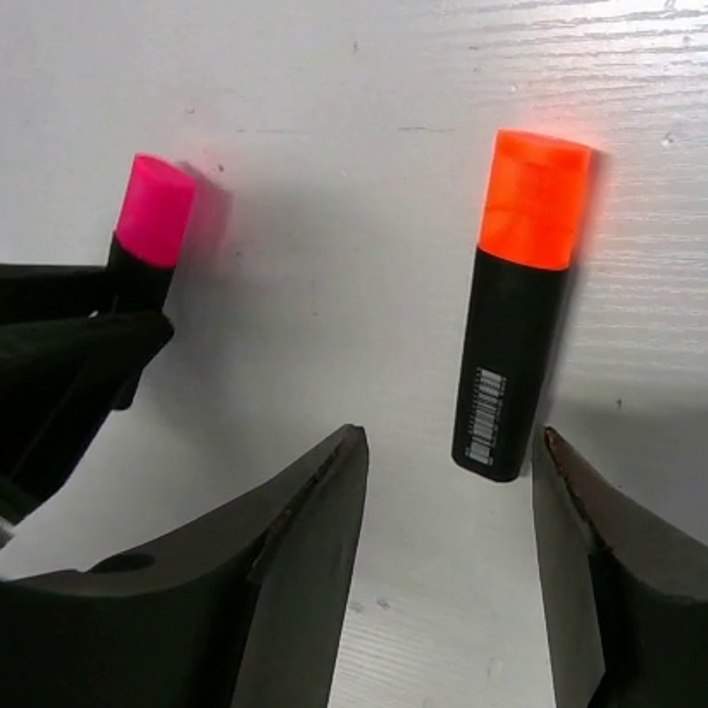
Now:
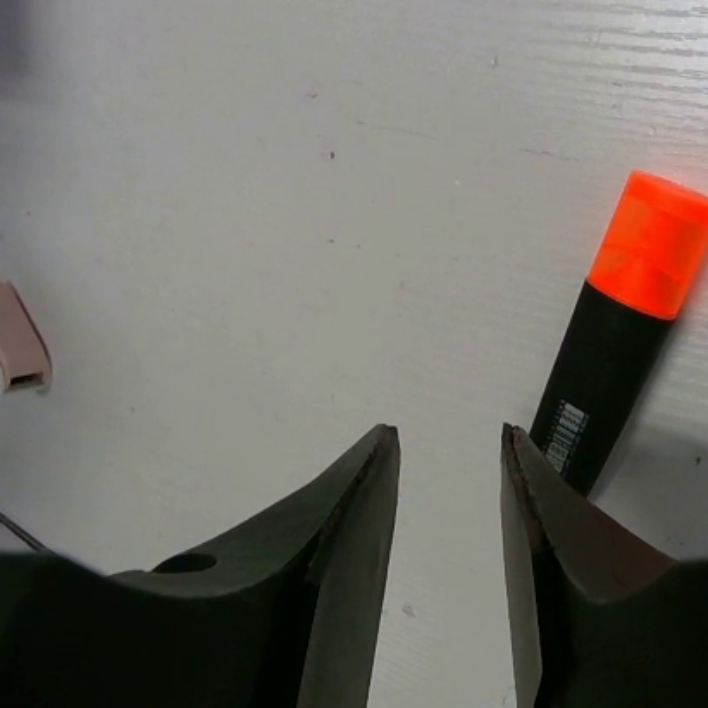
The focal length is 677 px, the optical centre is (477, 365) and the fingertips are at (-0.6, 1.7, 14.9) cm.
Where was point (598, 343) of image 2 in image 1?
[502, 306]
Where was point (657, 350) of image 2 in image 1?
[560, 301]
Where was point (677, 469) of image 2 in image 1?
[603, 415]
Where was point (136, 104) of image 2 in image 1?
[24, 151]
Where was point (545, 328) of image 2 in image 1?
[448, 301]
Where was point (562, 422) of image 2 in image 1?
[482, 389]
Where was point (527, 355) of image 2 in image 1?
[437, 331]
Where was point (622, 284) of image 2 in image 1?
[513, 243]
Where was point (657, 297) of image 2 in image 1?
[548, 250]
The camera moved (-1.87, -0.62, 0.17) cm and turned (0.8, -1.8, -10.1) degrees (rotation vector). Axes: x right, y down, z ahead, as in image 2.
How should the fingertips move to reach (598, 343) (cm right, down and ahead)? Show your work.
Match in image 1: (502, 306)
Lens distortion: small
With the camera's turn undone = (502, 306) rotated by (-0.8, 1.8, 10.1) degrees = (532, 323)
Shift in x = 532 - 598 = -66 px
Pixels from centre = 532 - 477 = 55 px
Depth = (focal length * move right - pixels from centre * move ahead) / shift = (677 * (-1.87) - 55 * 0.17) / (-66) = (-1265.99 - 9.35) / (-66) = -1275.34 / (-66) = 19.3 cm
Right of the camera = (x - centre x) * depth / focal length = (598 - 477) * 19.3 / 677 = 3.4 cm
Down from the camera = (y - centre y) * depth / focal length = (343 - 365) * 19.3 / 677 = -0.6 cm
Offset = (right, down, depth) - fingertips = (3.4, -0.6, 19.3) - (-0.6, 1.7, 14.9) = (4.0, -2.3, 4.4) cm
Is that point where the fingertips would close? no
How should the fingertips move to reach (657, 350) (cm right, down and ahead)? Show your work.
Match in image 1: (560, 301)
Lens distortion: small
With the camera's turn undone = (560, 301) rotated by (-0.8, 1.8, 10.1) degrees = (591, 328)
Shift in x = 591 - 657 = -66 px
Pixels from centre = 591 - 477 = 114 px
Depth = (focal length * move right - pixels from centre * move ahead) / shift = (677 * (-1.87) - 114 * 0.17) / (-66) = (-1265.99 - 19.38) / (-66) = -1285.37 / (-66) = 19.5 cm
Right of the camera = (x - centre x) * depth / focal length = (657 - 477) * 19.5 / 677 = 5.2 cm
Down from the camera = (y - centre y) * depth / focal length = (350 - 365) * 19.5 / 677 = -0.4 cm
Offset = (right, down, depth) - fingertips = (5.2, -0.4, 19.5) - (-0.6, 1.7, 14.9) = (5.8, -2.1, 4.6) cm
Is that point where the fingertips would close? no
